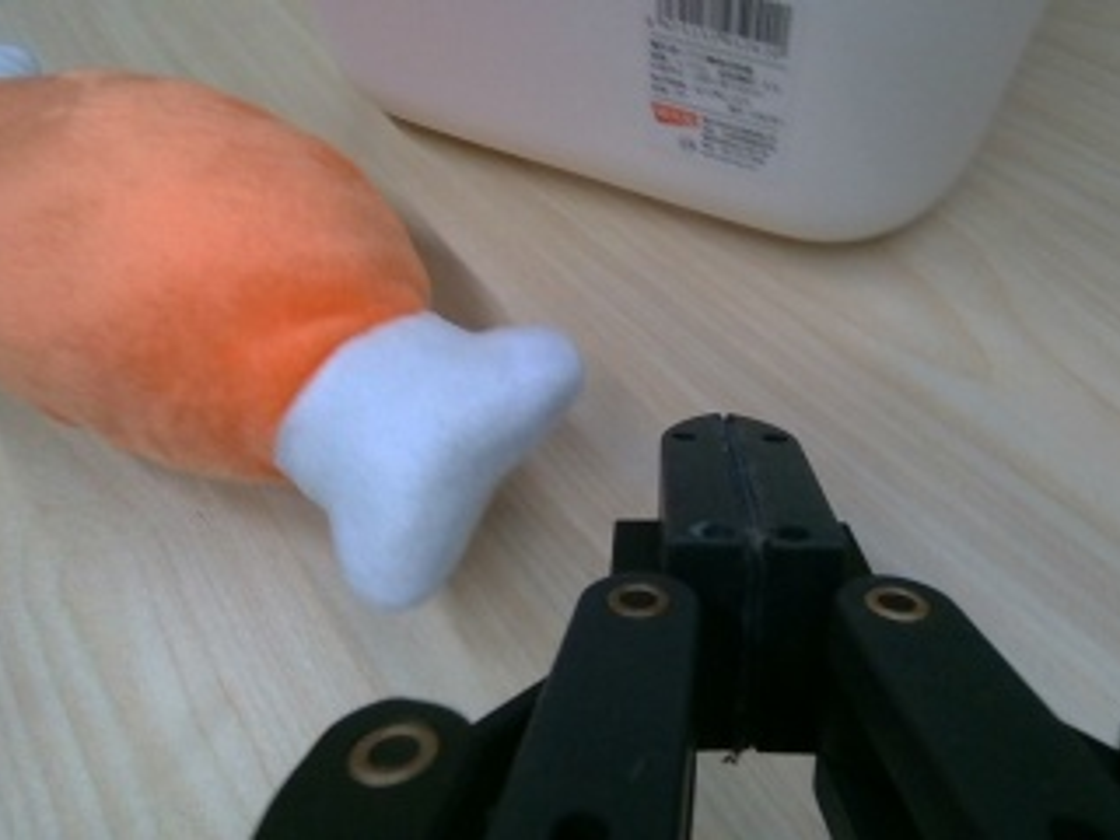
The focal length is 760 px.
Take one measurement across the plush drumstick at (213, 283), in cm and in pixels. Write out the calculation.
True size ~ 6.4 cm
Opposite edges: (120, 447), (299, 135)
Apparent size = sqrt((299 - 120)**2 + (447 - 135)**2) = 360 px
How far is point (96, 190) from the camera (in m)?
0.12
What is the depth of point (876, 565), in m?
0.14
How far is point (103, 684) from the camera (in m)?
0.14
